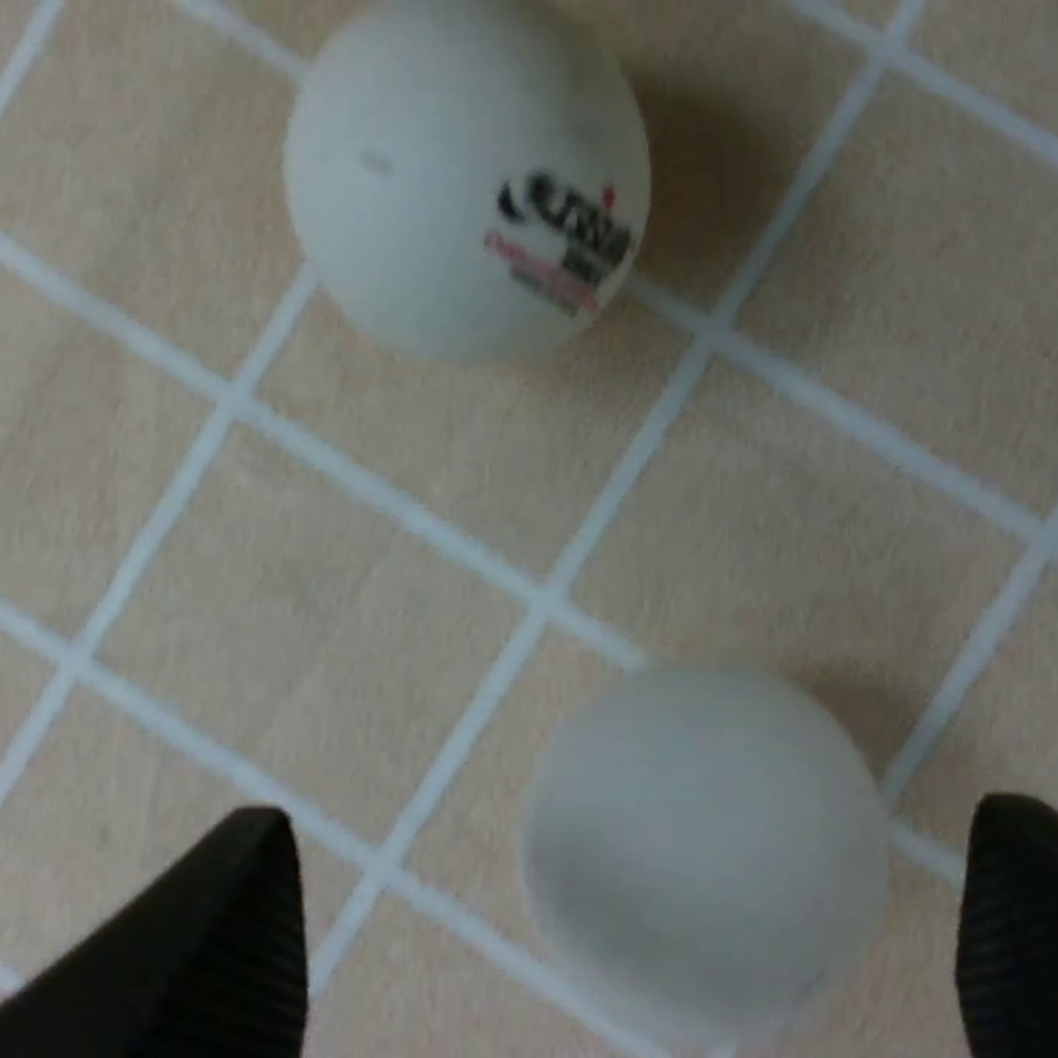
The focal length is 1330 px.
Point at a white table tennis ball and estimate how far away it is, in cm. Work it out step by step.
Location: (466, 130)
Edge pixels: (285, 180), (650, 180)
Apparent size = 650 - 285 = 365 px
Actual size ~ 3.8 cm
Depth = focal length * actual size / apparent size = 1330 * 3.8 / 365 = 13.8 cm
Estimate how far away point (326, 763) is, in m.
0.17
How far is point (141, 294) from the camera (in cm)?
17.4
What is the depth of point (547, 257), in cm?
13.6
